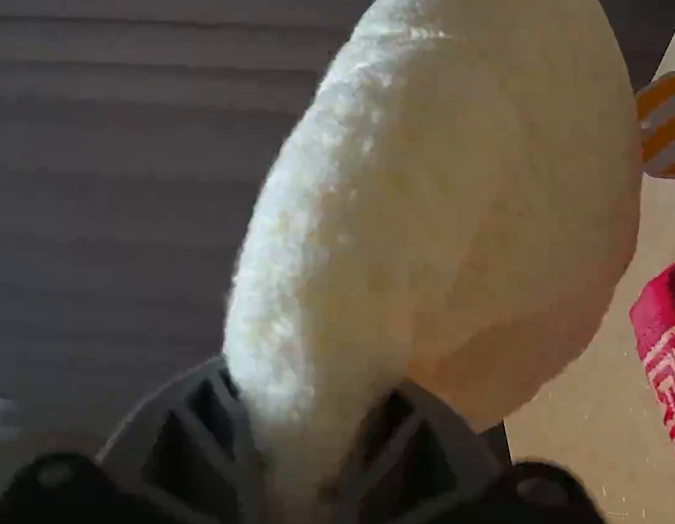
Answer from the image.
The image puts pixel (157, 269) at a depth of 144.2 centimeters.
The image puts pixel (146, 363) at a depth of 181.1 centimeters.
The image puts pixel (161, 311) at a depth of 159.0 centimeters.
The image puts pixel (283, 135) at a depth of 111.8 centimeters.
